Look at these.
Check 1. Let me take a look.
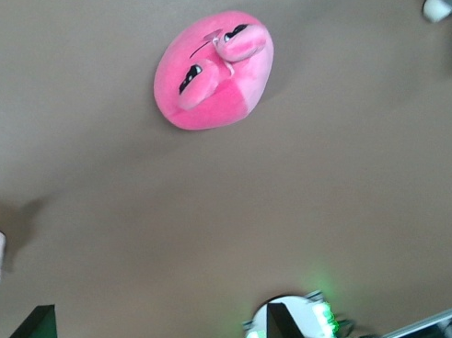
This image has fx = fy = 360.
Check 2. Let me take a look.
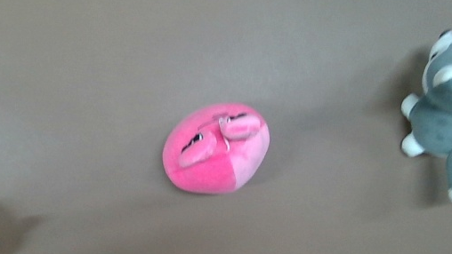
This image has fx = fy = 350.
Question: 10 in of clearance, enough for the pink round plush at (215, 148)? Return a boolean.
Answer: true

